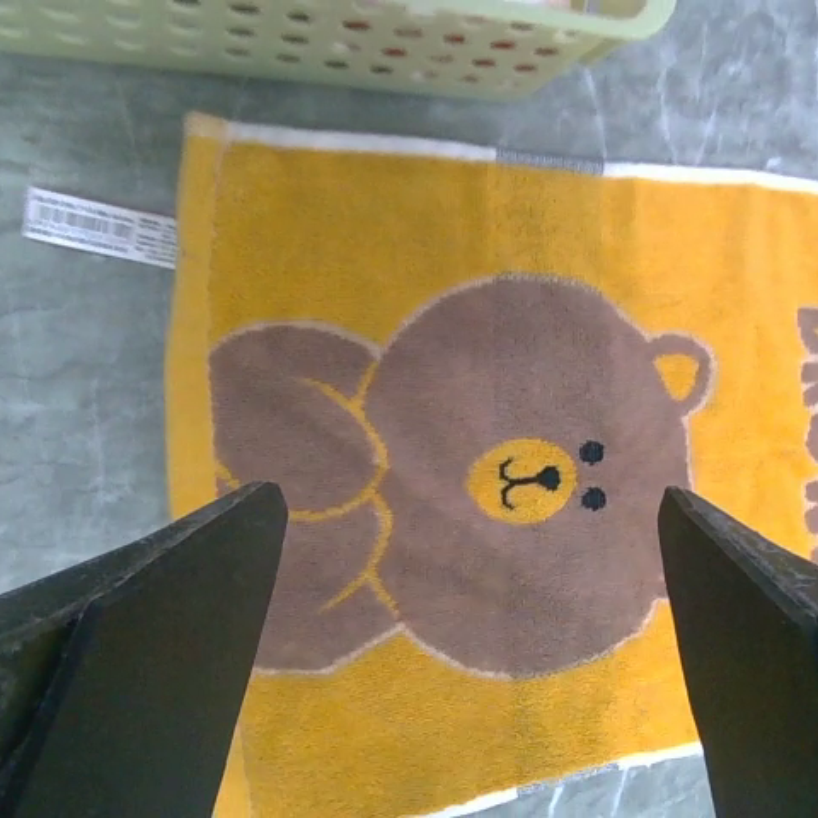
How far ahead of the fingertips is the yellow towel at (633, 343), measured along the gripper's pointing direction? (Unit: cm) Digits only.
13.5

is the green basket at (290, 41) left of the jaws
Return a boolean.
True

